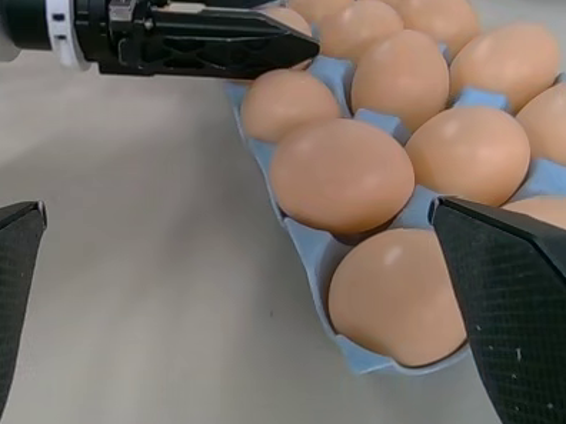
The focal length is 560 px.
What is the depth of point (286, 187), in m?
0.194
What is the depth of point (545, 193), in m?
0.189
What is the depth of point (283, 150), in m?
0.201
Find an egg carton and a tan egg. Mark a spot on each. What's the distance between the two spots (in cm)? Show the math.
Egg carton: at (323, 251), depth ≈ 18.4 cm
Tan egg: at (393, 303), depth ≈ 15.4 cm
Offset across the image ≈ 1.7 cm
Depth offset = 18.4 − 15.4 = 3.0 cm
Distance = √(offset across the image² + depth offset²) = √(1.7² + 3.0²) = 3.4 cm
